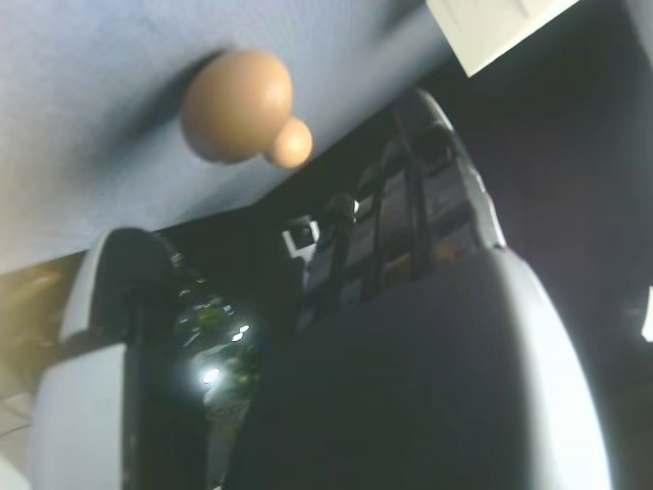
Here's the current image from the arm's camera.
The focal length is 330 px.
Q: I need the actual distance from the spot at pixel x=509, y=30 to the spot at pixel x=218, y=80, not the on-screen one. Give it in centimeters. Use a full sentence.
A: The spot at pixel x=509, y=30 and the spot at pixel x=218, y=80 are 18.1 centimeters apart.
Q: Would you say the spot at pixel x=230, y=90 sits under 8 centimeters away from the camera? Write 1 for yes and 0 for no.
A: 0
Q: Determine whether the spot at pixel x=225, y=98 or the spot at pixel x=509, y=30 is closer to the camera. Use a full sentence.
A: Weighing the spot at pixel x=225, y=98 against the spot at pixel x=509, y=30 for camera distance, the nearer is the spot at pixel x=225, y=98.
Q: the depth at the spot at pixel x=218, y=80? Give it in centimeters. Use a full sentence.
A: The distance between the lens and the spot at pixel x=218, y=80 is 13.0 centimeters.
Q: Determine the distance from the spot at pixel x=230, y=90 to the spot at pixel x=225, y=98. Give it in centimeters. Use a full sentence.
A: The direct distance between the spot at pixel x=230, y=90 and the spot at pixel x=225, y=98 works out to 0.3 centimeters.
